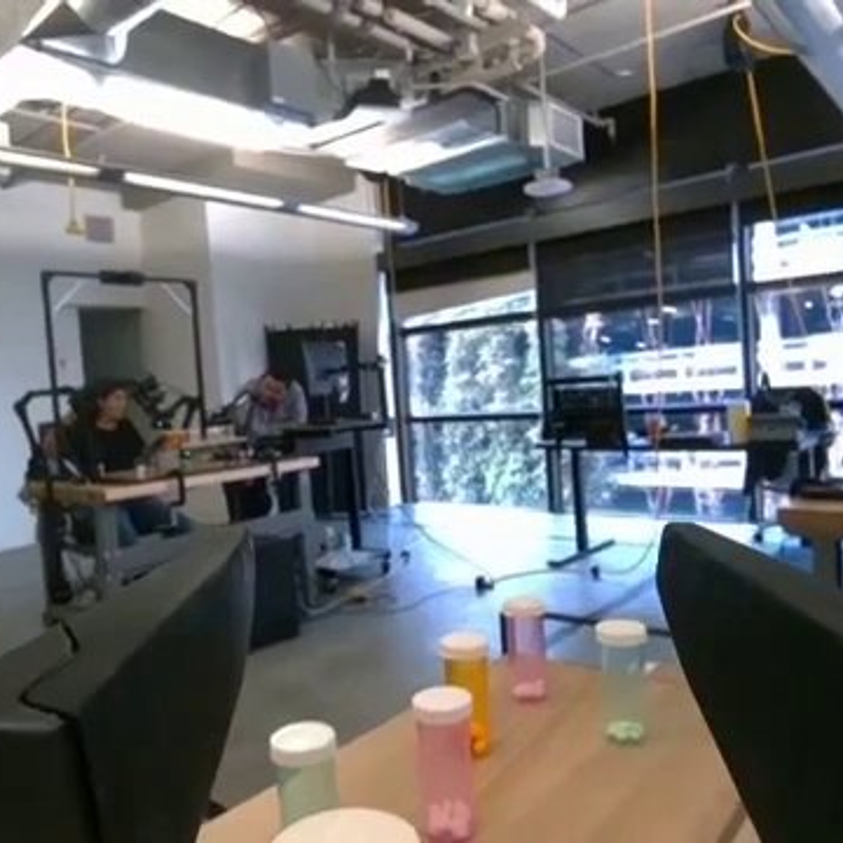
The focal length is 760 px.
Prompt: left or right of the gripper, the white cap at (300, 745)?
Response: left

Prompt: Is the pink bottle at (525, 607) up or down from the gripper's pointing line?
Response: down

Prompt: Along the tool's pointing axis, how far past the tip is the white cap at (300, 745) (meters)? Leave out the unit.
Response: 0.143

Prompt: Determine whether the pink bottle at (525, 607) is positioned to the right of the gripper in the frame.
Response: yes

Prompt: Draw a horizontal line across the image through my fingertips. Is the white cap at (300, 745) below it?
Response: yes

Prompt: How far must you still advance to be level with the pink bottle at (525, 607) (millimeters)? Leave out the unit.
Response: 318

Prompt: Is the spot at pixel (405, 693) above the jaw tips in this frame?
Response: no

